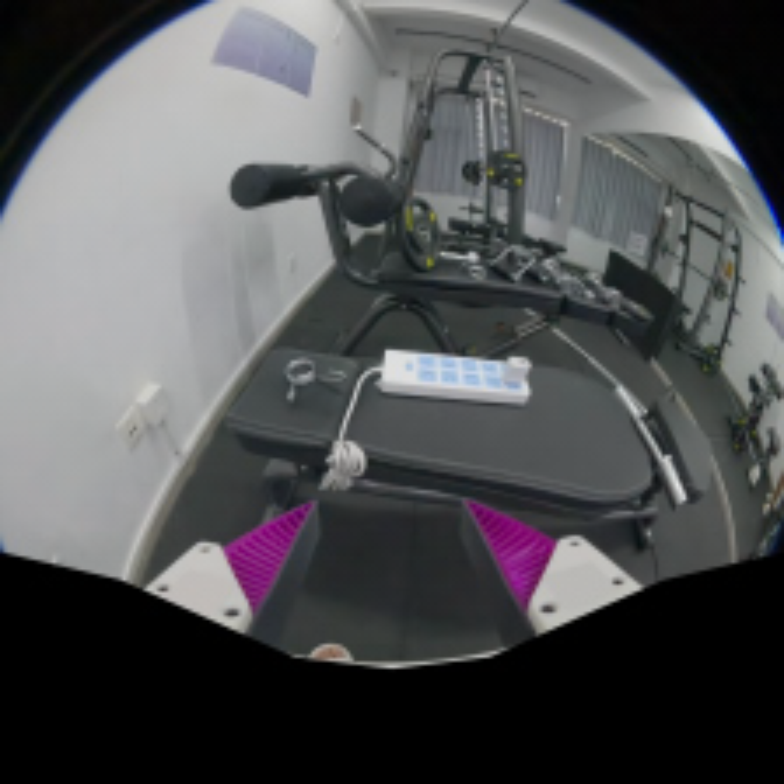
Between the white power strip and the weight machine, the nearer to the camera turns out to be the white power strip.
The object referred to as the white power strip is roughly 28.7 centimetres long.
The Euclidean distance from the white power strip at (449, 372) to the socket plate at (141, 421) measures 82.9 centimetres.
